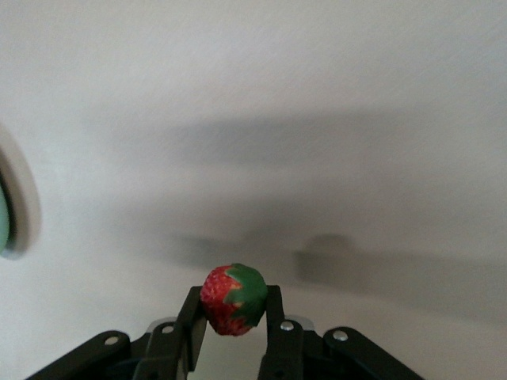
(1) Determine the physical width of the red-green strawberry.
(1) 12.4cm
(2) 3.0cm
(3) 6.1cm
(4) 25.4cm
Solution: (2) 3.0cm
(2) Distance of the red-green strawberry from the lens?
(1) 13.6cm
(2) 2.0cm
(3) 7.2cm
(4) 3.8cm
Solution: (1) 13.6cm
